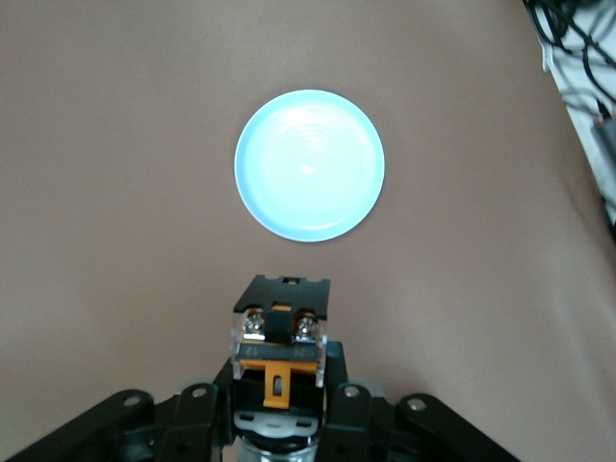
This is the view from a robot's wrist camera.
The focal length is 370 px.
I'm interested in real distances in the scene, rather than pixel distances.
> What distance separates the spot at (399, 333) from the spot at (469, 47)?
about 37.7 centimetres
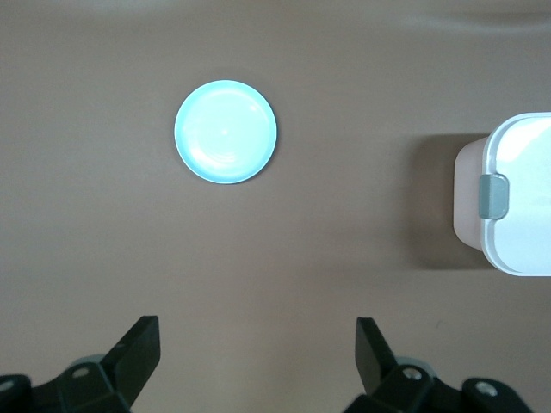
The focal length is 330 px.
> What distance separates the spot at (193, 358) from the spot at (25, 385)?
about 60.5 centimetres
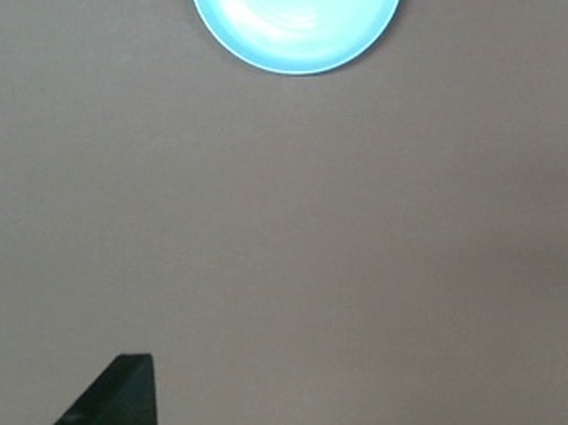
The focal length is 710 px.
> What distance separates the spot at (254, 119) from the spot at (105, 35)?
about 15.2 centimetres
